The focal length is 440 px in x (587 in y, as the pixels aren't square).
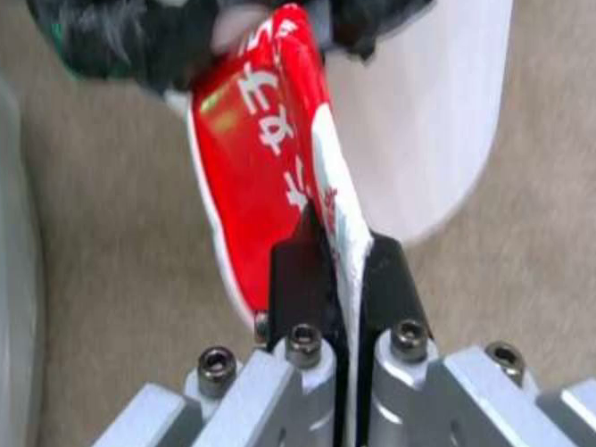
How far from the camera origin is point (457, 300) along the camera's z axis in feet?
1.652

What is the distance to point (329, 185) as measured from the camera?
113 mm

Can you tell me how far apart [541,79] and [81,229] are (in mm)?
583

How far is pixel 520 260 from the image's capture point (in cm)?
52.6

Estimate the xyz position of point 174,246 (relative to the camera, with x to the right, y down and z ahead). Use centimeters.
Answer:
(-13.2, 1.8, 46.1)

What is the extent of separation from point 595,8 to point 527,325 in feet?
1.215

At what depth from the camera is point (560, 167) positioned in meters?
0.561

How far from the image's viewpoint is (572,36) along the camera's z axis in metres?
0.609

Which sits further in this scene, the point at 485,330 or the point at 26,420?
the point at 485,330

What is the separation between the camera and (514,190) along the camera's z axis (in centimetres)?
54.2

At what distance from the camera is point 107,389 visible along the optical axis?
42.2 cm

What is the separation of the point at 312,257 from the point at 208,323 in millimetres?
354

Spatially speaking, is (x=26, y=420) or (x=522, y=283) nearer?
(x=26, y=420)

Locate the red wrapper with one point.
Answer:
(263,151)

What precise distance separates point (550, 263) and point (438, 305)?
154 millimetres

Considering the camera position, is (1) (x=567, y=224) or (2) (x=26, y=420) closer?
(2) (x=26, y=420)

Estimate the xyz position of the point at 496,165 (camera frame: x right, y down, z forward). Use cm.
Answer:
(24.4, -5.4, 54.3)

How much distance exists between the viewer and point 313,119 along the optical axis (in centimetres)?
11.9
